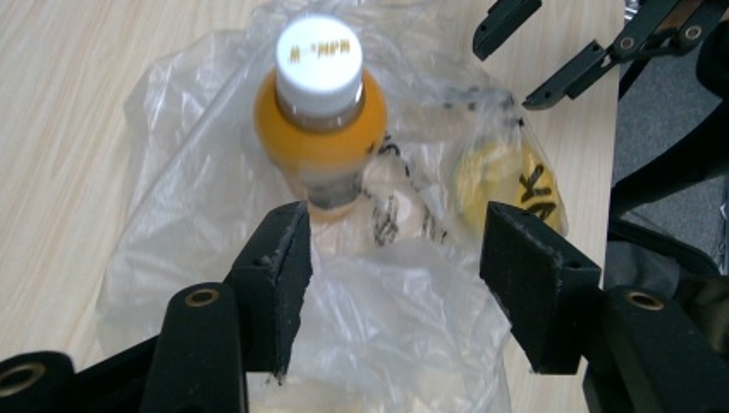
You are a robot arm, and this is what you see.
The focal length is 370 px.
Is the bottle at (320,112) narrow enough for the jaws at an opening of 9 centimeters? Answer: Yep
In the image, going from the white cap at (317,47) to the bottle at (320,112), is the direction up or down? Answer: Down
